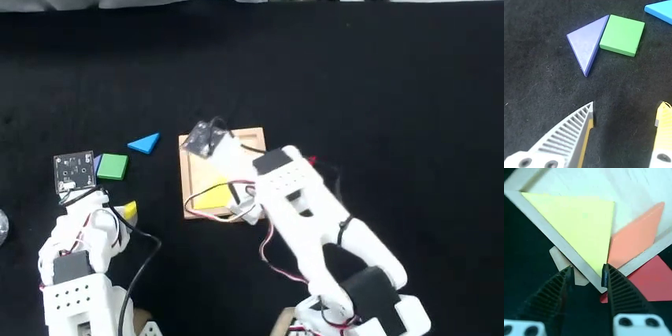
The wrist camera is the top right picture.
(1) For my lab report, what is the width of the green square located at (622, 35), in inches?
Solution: Roughly 1.5 in.
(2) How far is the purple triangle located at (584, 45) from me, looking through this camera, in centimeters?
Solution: Its depth is about 16.1 cm.
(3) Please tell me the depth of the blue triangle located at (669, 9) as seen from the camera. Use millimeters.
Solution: Around 161 mm.
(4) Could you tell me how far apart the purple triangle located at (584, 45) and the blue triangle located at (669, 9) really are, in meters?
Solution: Estimated: 0.094 m.
